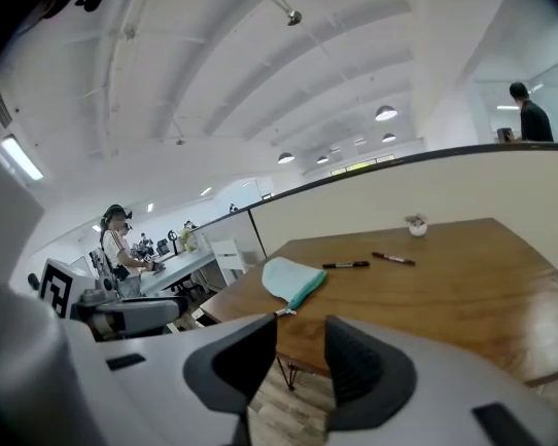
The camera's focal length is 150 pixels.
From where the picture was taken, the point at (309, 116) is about 4.3 meters away.
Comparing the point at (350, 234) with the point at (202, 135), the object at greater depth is the point at (202, 135).
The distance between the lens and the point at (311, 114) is 4.2 meters.
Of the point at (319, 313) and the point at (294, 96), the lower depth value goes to the point at (319, 313).
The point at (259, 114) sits 3.9 meters from the camera.
